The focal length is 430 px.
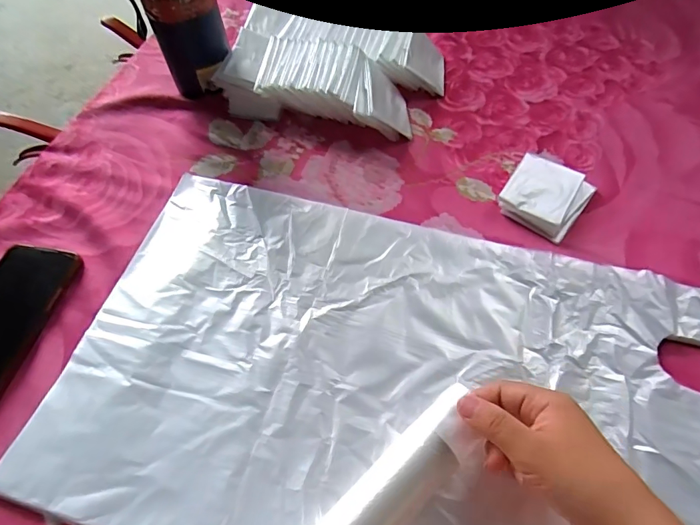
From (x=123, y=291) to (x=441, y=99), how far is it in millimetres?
403

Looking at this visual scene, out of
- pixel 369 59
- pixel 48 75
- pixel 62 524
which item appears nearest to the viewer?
pixel 62 524

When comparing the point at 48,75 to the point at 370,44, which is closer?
the point at 370,44

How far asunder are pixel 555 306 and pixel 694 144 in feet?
0.897

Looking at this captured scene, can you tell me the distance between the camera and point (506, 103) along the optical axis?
50.6 centimetres

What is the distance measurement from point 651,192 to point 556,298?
176 millimetres

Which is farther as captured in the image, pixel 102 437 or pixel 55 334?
pixel 55 334

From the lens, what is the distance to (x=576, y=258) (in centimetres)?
39.3

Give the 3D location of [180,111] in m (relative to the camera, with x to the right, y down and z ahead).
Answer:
(-0.204, -0.181, 0.515)

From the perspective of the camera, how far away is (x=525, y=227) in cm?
41.2

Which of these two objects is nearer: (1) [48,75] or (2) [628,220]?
(2) [628,220]

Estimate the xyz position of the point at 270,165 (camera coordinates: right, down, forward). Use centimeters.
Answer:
(-8.6, -10.5, 46.2)

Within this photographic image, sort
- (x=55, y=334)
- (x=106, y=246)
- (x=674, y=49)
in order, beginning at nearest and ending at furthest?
(x=55, y=334) → (x=106, y=246) → (x=674, y=49)

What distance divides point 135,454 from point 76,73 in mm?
1761

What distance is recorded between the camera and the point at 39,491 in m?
0.299

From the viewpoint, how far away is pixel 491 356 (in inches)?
13.64

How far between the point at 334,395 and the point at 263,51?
1.321ft

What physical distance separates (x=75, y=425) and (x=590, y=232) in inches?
18.52

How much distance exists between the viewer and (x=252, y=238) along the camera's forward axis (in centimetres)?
40.9

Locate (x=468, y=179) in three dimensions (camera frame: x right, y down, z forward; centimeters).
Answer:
(12.4, -8.7, 44.8)

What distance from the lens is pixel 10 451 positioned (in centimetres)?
31.8

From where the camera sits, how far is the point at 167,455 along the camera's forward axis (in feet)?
1.026

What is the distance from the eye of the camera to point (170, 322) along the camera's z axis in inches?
14.39
